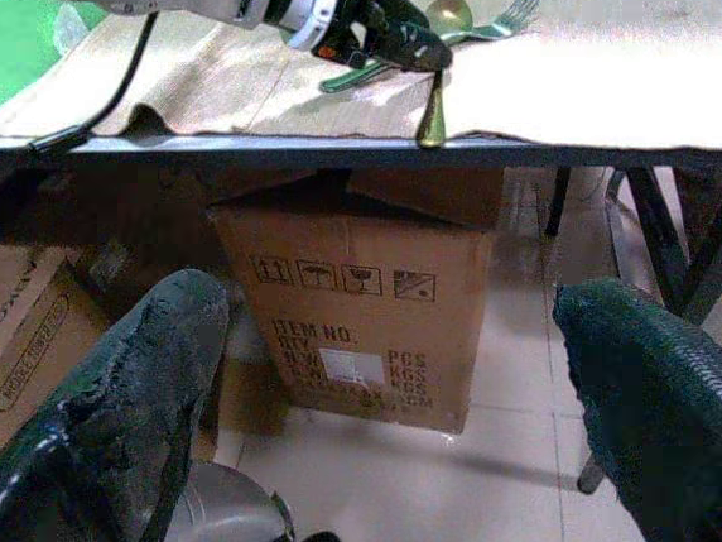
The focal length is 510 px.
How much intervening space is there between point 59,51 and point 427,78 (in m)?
0.336

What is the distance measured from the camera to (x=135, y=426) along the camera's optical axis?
2.58 inches

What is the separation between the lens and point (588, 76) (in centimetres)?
33.4

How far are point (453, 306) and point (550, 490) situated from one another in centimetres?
42.1

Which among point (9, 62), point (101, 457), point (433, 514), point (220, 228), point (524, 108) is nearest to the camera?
point (101, 457)

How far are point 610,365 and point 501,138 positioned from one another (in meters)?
0.244

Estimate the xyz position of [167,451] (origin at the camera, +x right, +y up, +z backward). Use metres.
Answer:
(-0.027, -0.025, -0.072)

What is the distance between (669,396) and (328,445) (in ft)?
2.877

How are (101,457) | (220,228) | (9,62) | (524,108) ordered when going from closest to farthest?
(101,457)
(524,108)
(9,62)
(220,228)

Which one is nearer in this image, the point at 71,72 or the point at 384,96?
the point at 384,96

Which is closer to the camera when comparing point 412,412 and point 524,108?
point 524,108

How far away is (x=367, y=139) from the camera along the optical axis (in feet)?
1.027

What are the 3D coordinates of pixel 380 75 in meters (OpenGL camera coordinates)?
(0.014, 0.140, -0.362)

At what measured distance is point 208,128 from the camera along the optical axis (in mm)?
342

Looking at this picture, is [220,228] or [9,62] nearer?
[9,62]

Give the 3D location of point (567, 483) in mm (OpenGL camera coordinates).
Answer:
(323, -332, -806)

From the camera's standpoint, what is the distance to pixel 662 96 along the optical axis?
1.022 feet

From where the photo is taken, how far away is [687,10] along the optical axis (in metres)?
0.372

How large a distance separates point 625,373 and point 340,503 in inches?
33.00

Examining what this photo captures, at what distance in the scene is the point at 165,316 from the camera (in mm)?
77

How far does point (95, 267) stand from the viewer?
2.554 feet

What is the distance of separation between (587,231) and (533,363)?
0.358m

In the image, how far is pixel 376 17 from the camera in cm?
28.9
